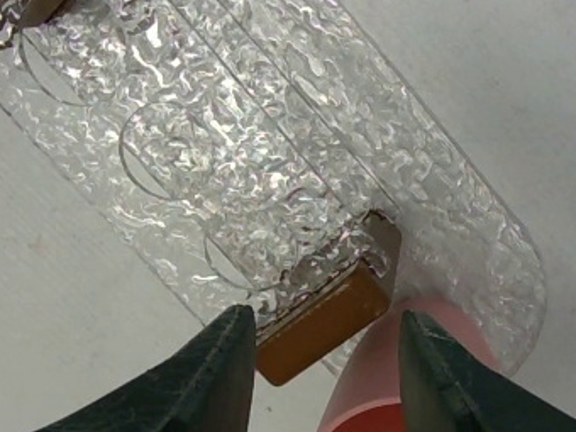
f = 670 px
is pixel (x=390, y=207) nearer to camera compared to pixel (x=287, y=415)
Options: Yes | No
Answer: Yes
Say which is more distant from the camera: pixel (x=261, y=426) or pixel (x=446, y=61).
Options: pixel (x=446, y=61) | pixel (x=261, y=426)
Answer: pixel (x=261, y=426)
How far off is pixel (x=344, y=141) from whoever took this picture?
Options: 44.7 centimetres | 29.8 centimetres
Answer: 29.8 centimetres
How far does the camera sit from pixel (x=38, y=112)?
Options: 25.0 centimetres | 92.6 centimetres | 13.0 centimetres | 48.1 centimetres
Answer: 25.0 centimetres
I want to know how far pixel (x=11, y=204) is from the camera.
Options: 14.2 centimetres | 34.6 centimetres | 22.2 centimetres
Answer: 34.6 centimetres
